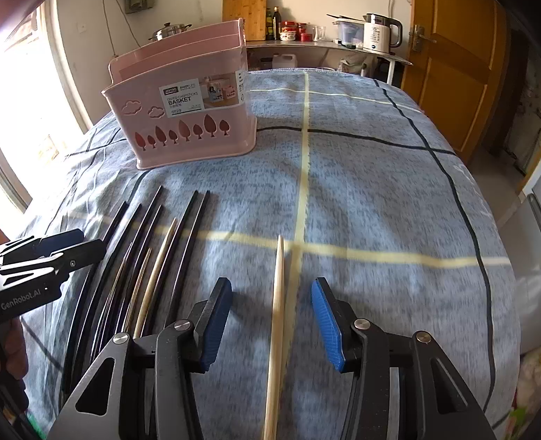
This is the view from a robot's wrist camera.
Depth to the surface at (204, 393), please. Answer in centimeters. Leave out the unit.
8.7
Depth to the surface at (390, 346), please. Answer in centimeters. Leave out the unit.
6.0
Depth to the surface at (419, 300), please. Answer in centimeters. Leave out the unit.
10.9
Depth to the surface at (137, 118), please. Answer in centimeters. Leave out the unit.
17.2
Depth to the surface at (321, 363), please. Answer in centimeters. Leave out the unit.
9.5
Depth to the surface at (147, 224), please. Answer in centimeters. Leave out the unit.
16.4
